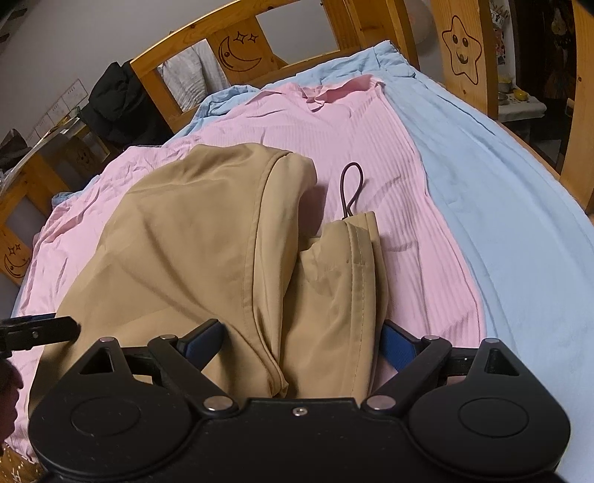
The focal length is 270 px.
Does the camera see the spot at (451, 117) from a shorter distance than the spot at (462, 220)?
no
The spot at (250, 46) — depth? Use cm.
about 45.9cm
Measure the spot at (369, 110) to the spot at (519, 303), straight line. Use cm.
about 26.7cm
checking depth order, the spot at (78, 163) or the spot at (108, 81) nearer the camera?
the spot at (108, 81)
